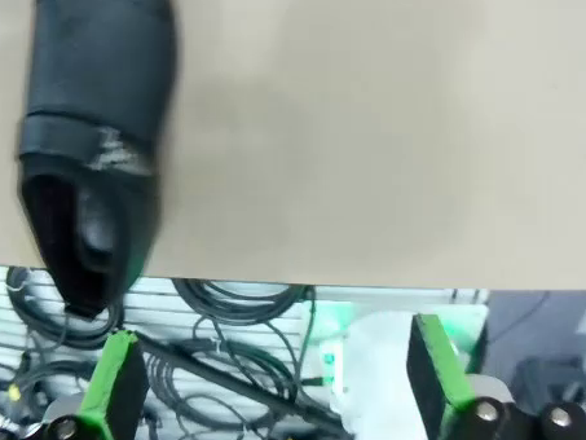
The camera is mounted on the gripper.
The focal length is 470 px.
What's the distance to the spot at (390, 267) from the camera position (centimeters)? 37.3
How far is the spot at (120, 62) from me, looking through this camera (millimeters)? 249
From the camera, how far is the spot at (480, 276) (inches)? 14.7
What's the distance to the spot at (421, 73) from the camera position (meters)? 0.289
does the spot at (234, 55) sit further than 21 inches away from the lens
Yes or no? no
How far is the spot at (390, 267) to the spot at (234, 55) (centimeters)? 20.3
